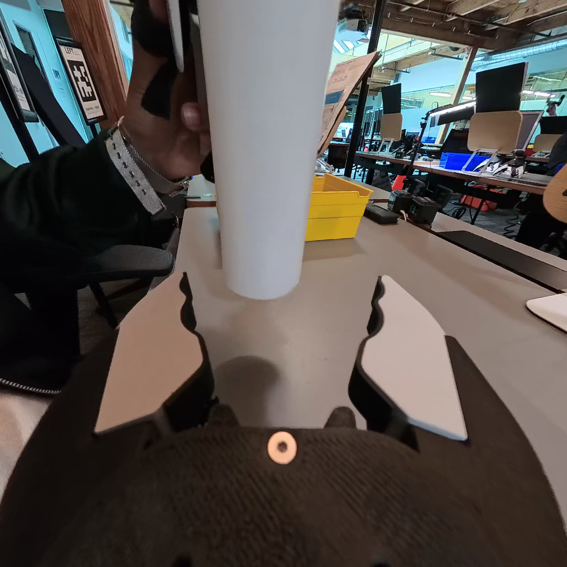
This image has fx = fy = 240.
Give me the depth of point 462,286. Roughly is fine. Don't use digits.
Fifteen inches.
From this vantage point, how far off is point 549,43? Roughly is fine. Don't use digits.
One hundred ninety-four inches.
what depth is point 384,220 at
Roughly is fine. Don't use digits.
Twenty-four inches.
Checking: how far is point 551,280 from my camera right now? Roughly is fine. Don't use digits.
Sixteen inches.
